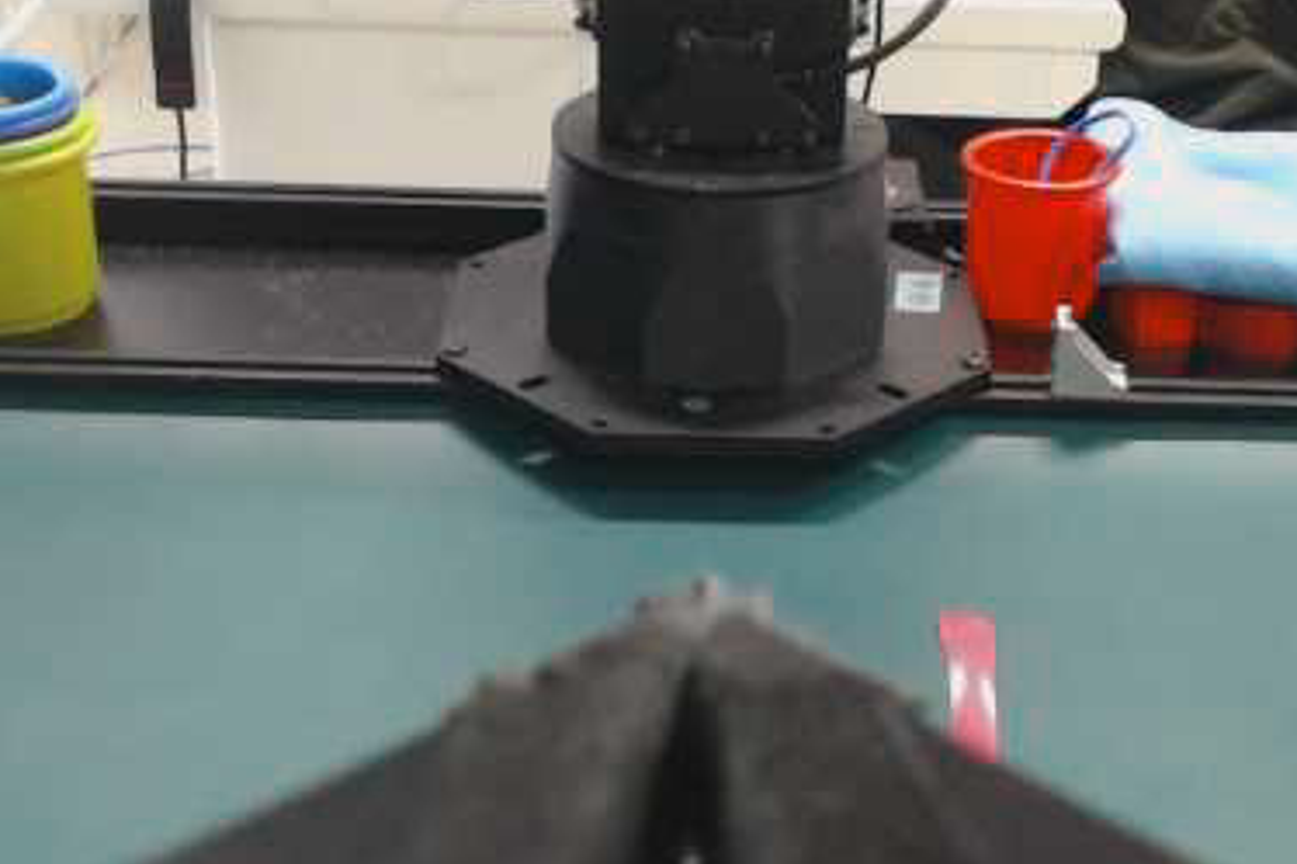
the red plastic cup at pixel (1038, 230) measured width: 5.4 centimeters
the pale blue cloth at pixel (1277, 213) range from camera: 84.9 centimeters
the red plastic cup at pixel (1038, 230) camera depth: 84.3 centimeters
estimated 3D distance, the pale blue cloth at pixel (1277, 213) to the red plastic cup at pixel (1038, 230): 9.3 centimeters
